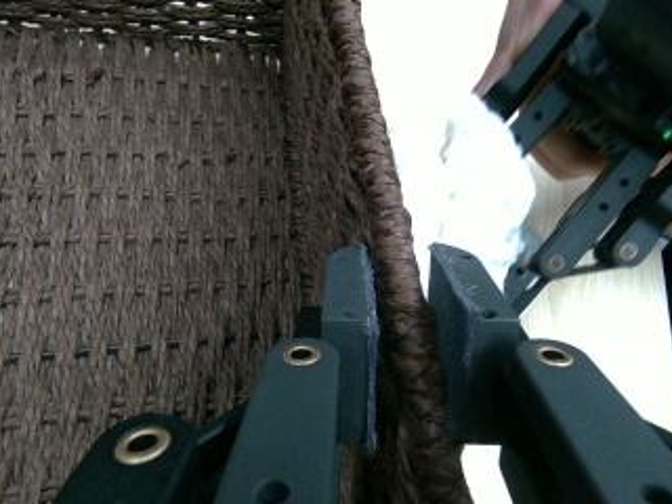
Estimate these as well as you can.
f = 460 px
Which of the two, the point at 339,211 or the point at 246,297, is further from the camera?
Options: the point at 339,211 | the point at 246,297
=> the point at 246,297
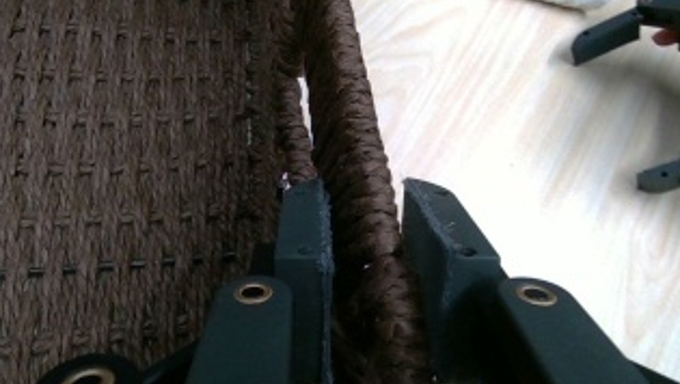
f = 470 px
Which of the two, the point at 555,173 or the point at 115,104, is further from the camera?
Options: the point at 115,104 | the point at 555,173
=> the point at 555,173
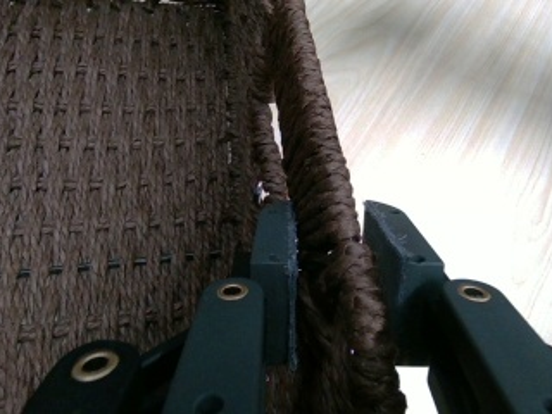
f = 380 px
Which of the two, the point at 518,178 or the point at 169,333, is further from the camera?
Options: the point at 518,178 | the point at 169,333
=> the point at 518,178
